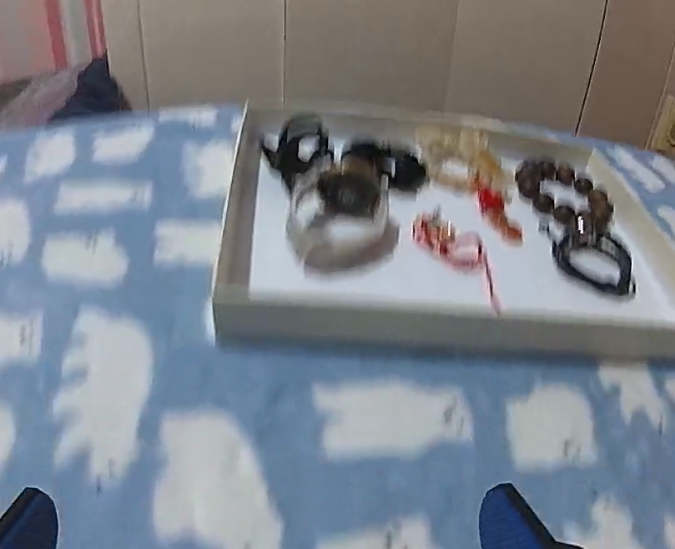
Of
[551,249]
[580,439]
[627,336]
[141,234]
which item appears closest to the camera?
[580,439]

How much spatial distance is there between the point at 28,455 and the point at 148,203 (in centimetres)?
20.3

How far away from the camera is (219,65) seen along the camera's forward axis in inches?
42.74

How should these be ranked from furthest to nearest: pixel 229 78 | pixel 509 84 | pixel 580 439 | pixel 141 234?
pixel 509 84 > pixel 229 78 > pixel 141 234 > pixel 580 439

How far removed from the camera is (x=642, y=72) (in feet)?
3.92

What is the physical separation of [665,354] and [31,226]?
17.11 inches

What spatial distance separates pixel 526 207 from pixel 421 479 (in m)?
0.26

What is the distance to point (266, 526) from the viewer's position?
18.7cm

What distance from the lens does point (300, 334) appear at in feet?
0.84

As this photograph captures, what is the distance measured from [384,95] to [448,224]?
3.041 feet

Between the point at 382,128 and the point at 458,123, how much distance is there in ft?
0.22

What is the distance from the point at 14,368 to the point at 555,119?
1.39 metres

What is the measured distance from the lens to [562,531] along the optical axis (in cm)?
19.7

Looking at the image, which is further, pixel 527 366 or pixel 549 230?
pixel 549 230

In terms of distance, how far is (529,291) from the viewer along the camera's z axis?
32.1cm

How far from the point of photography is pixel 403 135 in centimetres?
43.7

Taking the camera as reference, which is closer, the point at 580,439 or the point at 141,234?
the point at 580,439

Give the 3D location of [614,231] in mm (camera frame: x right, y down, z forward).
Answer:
(241, -44, 401)

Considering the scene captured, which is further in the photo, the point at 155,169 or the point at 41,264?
the point at 155,169

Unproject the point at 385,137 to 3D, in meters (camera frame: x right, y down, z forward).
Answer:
(0.044, -0.120, 0.438)

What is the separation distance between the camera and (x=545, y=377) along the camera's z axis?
0.27 m

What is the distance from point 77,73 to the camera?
3.884 feet

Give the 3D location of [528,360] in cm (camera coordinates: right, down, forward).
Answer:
(10.9, 4.5, 27.4)
